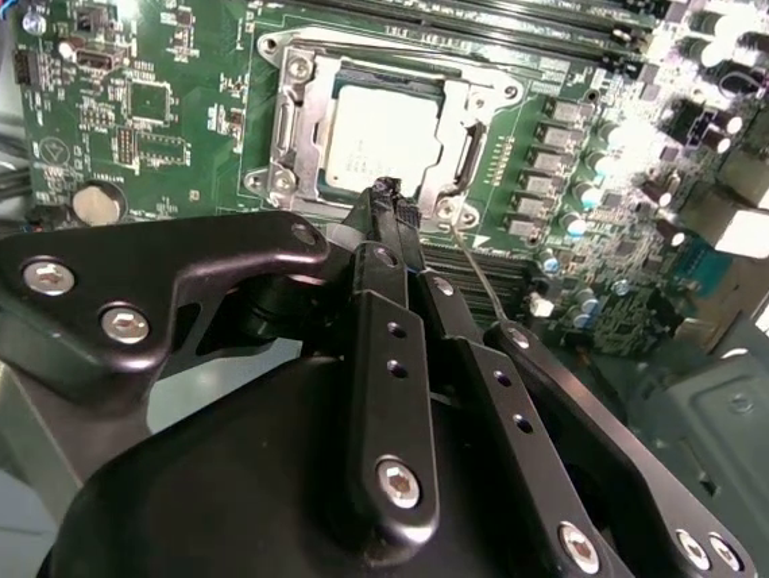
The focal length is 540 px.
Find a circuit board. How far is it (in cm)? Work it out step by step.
Pixel: (549, 84)
Endpoints: (30, 142), (761, 142)
Apparent size = 761 − 30 = 731 px
Actual size ≈ 29.5 cm
Depth = focal length × actual size ÷ apparent size = 540 × 29.5 ÷ 731 = 21.8 cm
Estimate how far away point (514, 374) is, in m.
0.099
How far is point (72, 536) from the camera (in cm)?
5.2
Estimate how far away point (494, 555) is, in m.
0.068
